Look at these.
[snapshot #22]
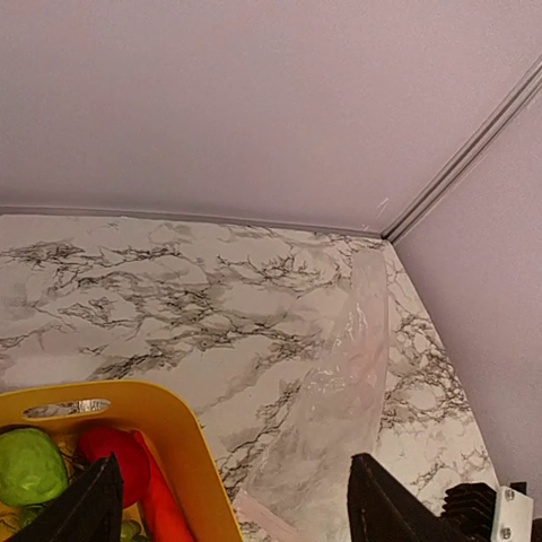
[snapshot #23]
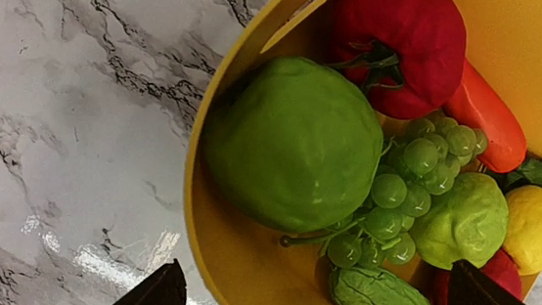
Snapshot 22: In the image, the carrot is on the left.
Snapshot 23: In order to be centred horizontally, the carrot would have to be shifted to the left.
